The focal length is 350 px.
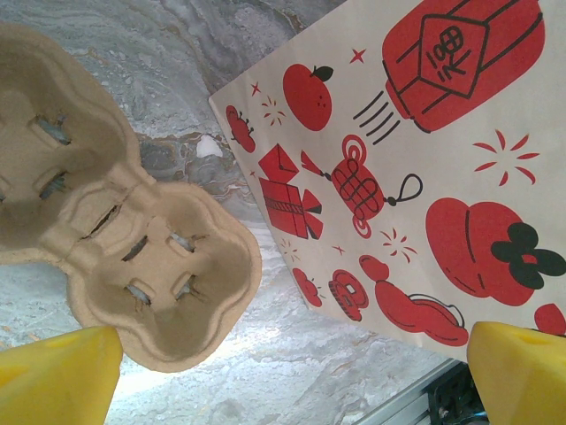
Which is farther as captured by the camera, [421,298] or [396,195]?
[421,298]

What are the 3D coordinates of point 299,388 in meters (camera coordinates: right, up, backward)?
(0.011, -0.164, -0.323)

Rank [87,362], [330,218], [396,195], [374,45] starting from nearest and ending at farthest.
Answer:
[87,362] < [374,45] < [396,195] < [330,218]

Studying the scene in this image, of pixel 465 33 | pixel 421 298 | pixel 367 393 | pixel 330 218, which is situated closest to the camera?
pixel 465 33

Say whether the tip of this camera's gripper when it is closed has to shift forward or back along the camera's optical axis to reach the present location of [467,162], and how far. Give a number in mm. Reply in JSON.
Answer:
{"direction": "forward", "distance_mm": 52}

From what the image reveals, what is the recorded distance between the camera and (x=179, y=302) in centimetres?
25.1

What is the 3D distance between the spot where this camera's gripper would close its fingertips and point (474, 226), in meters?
0.108

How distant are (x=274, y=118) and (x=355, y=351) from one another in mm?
263

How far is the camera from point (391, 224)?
19.3 centimetres

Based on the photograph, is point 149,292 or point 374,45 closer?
point 374,45

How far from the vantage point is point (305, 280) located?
0.302 m

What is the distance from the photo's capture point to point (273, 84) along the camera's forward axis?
0.696 feet

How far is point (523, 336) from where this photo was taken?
0.079 m

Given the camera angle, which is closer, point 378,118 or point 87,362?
point 87,362

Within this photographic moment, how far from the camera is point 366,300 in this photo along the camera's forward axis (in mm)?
247

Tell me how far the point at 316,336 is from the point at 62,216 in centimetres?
24.2

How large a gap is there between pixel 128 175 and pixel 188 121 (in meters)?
0.082

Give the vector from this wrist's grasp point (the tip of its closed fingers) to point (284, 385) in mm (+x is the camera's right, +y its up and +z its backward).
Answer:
(-4, -121, -221)

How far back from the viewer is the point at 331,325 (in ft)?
1.134

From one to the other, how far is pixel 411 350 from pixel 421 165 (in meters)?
0.330

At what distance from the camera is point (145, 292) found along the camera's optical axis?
239mm

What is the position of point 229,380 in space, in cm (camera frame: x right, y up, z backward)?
(-4.7, -13.7, -28.3)

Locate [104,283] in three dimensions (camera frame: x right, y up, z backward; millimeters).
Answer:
(-115, -45, -217)

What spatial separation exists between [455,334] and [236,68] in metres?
0.253

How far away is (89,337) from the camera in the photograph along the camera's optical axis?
8.2 centimetres

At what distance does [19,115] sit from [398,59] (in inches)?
8.30

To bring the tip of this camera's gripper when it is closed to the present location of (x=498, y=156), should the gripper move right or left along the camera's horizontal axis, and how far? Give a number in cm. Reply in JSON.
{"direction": "right", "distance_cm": 8.1}
